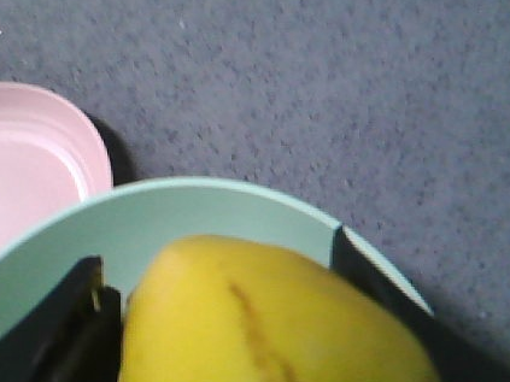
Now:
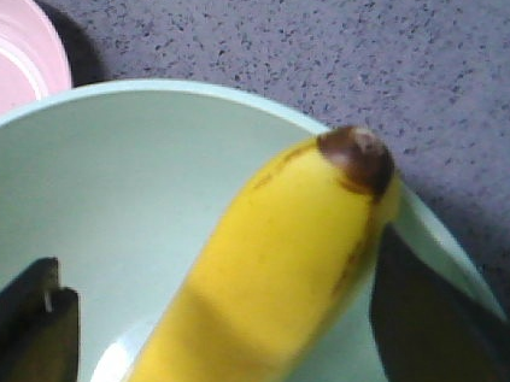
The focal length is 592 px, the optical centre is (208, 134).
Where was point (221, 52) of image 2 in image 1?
[232, 156]
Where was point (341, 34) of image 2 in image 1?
[331, 147]
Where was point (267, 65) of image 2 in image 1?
[270, 168]
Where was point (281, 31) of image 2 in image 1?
[282, 142]
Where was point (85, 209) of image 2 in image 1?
[128, 275]
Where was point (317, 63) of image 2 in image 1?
[311, 168]
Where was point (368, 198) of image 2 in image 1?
moved
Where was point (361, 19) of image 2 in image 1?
[346, 136]
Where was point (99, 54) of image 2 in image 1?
[130, 155]
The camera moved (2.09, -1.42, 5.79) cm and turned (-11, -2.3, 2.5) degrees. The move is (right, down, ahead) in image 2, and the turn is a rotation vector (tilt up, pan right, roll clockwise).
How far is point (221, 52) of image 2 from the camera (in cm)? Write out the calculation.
In image 1: (232, 156)
Lens distortion: small
With the camera's turn undone = (232, 156) rotated by (11, 2.3, -2.5) degrees = (255, 40)
Parallax in x = 255 - 221 = 34 px
Pixels from centre = 255 - 208 = 47 px
Depth = (focal length * move right - pixels from centre * move ahead) / parallax = (592 * 2.09 - 47 * 5.79) / 34 = (1237.28 - 272.13) / 34 = 965.15 / 34 = 28.4 cm
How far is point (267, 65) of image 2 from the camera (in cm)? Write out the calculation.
In image 1: (270, 168)
Lens distortion: small
With the camera's turn undone = (270, 168) rotated by (11, 2.3, -2.5) degrees = (294, 50)
Parallax in x = 294 - 267 = 27 px
Pixels from centre = 294 - 208 = 86 px
Depth = (focal length * move right - pixels from centre * move ahead) / parallax = (592 * 2.09 - 86 * 5.79) / 27 = (1237.28 - 497.94) / 27 = 739.34 / 27 = 27.4 cm
